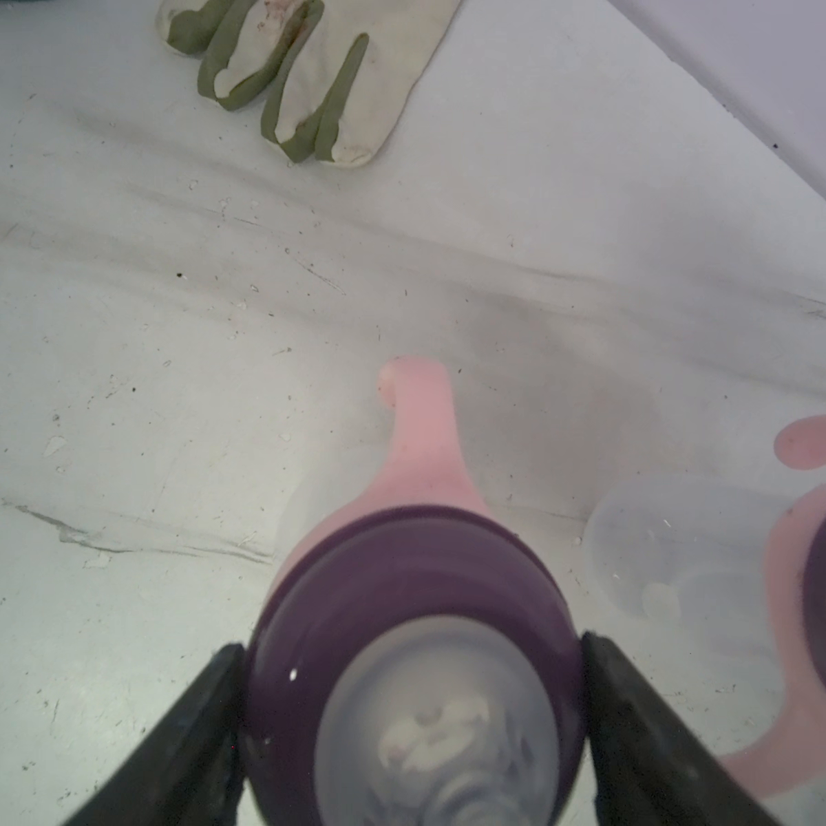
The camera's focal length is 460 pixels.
Prompt: Operator here: in the gripper camera, should I jog up or down to aim at the cream fabric glove?
Response: Up.

Prompt: Is the gripper going to be short of the cream fabric glove even after moving 53 cm in the direction it points?
Response: No.

Prompt: left or right for the cream fabric glove
Response: Left.

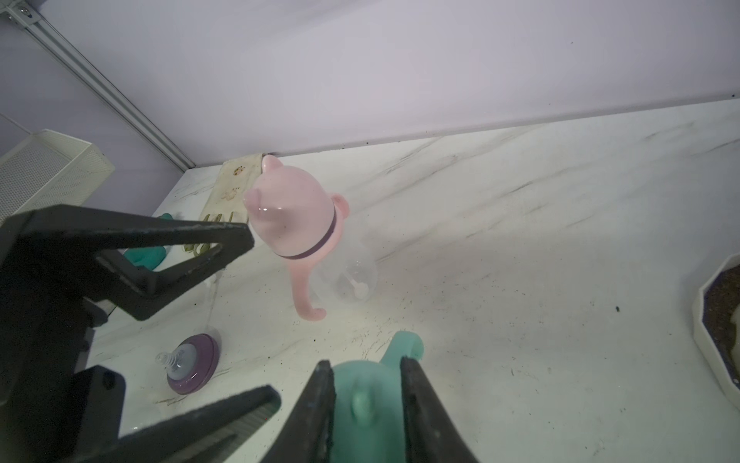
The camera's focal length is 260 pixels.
Prompt: Is the gripper going to be short of the pink bottle seen at column 296, row 216 even after moving 8.3 cm in the direction it points?
Response: Yes.

Prompt: left or right for the pink bottle seen at column 296, row 216
Response: Left.

